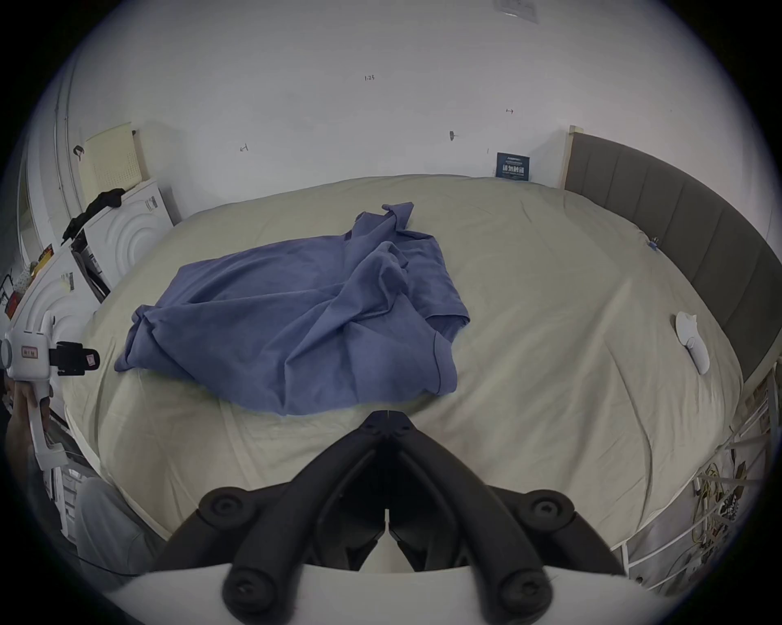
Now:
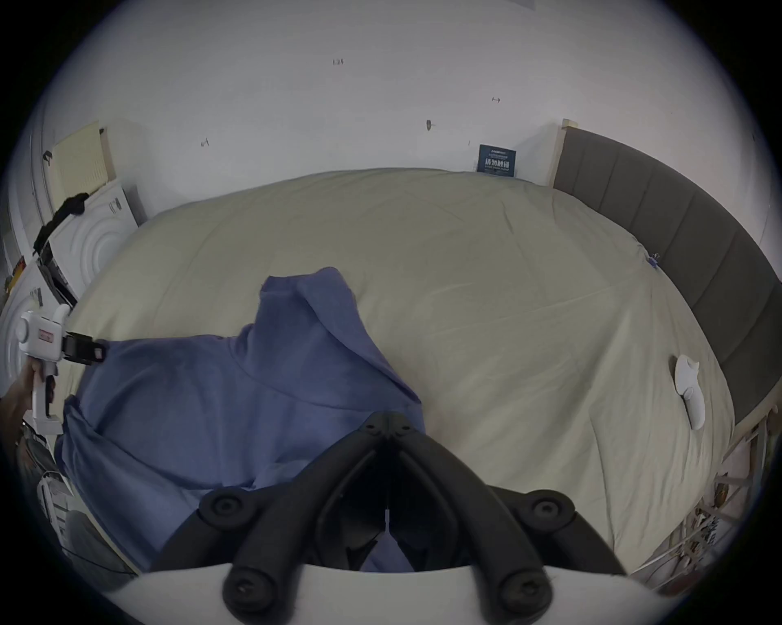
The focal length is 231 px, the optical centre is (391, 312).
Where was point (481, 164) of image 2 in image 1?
[499, 170]
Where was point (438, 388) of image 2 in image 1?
[491, 315]
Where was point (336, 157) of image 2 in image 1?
[369, 165]
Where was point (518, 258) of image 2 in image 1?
[537, 240]
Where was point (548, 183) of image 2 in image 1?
[560, 185]
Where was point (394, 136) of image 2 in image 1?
[421, 146]
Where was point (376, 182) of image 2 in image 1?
[411, 186]
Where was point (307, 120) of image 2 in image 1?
[342, 131]
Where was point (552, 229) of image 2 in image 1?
[563, 220]
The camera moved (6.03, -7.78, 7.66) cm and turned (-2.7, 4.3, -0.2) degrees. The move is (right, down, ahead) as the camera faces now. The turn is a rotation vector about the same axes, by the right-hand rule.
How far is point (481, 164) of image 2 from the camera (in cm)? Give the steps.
Same point in image 1: (499, 170)
Lens distortion: too large to triangulate
Depth ~ 80.2 cm
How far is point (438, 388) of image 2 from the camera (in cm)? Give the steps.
Same point in image 1: (491, 315)
Lens distortion: small
With the camera's turn undone = (491, 315) rotated by (2.7, -4.3, 0.2) degrees = (471, 304)
Disparity in y = 304 - 388 = -84 px
Pixels from centre = 304 - 312 = -8 px
Depth = (focal length * move down - pixels from centre * move ahead) / disparity = (231 * (-7.78) - (-8) * 7.66) / (-84) = (-1797.18 - (-61.28)) / (-84) = -1735.9 / (-84) = 20.7 cm
